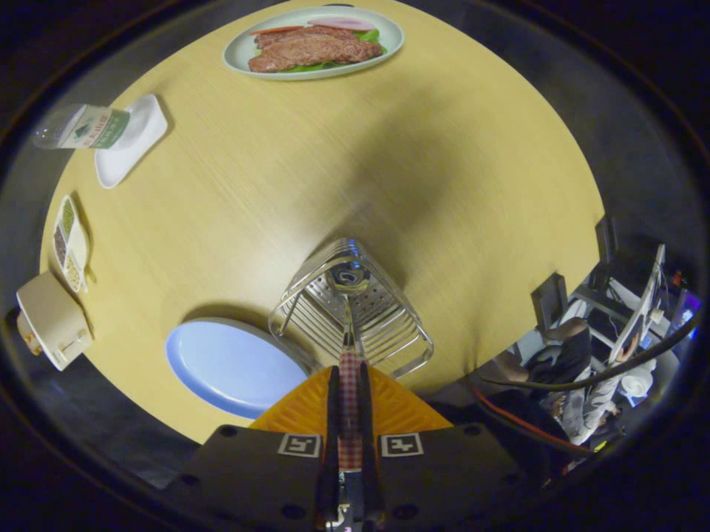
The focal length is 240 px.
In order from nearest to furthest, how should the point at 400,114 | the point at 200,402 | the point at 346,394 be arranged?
the point at 346,394, the point at 400,114, the point at 200,402

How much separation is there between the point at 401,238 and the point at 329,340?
155 mm

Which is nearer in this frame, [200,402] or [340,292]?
[340,292]

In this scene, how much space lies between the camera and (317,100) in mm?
185

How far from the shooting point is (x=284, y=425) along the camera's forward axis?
74 mm

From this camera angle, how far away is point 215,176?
0.667 ft

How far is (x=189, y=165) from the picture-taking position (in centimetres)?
19.5

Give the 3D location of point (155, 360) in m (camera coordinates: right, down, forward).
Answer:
(-0.327, 0.172, 0.265)

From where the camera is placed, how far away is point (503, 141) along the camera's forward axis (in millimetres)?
201

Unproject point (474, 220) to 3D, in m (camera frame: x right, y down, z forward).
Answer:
(0.125, -0.056, 0.230)

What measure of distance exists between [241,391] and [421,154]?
41.4cm

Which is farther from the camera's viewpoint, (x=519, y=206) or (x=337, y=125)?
(x=519, y=206)

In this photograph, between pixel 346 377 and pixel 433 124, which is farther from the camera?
pixel 433 124

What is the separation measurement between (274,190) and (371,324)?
0.186 m

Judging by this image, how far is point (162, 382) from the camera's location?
28.3 centimetres

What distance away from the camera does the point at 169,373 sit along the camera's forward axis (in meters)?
0.276

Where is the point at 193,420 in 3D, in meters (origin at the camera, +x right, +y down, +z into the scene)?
(-0.360, 0.386, 0.336)

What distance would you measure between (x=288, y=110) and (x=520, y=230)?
0.963 feet

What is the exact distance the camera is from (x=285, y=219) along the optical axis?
0.734ft

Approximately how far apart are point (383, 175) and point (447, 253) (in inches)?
4.37

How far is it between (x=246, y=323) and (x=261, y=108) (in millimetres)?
273

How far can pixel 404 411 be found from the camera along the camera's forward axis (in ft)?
0.274

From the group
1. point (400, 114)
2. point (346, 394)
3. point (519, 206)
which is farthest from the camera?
point (519, 206)
